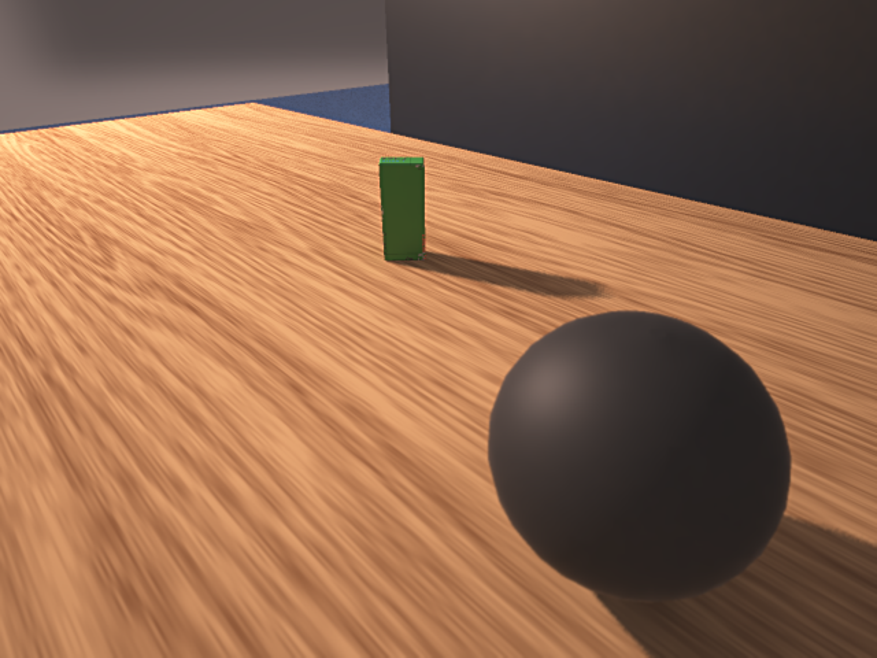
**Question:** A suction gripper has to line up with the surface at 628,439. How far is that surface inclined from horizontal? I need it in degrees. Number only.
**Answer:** 48

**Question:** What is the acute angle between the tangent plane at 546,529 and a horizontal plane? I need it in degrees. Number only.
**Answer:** 90

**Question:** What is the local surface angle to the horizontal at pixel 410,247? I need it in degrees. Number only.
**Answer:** 90

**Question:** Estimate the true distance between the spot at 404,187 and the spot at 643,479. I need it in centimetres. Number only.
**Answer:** 21

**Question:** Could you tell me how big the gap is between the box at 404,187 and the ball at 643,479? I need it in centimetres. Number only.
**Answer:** 15

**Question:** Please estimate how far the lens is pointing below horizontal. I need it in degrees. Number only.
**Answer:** 33

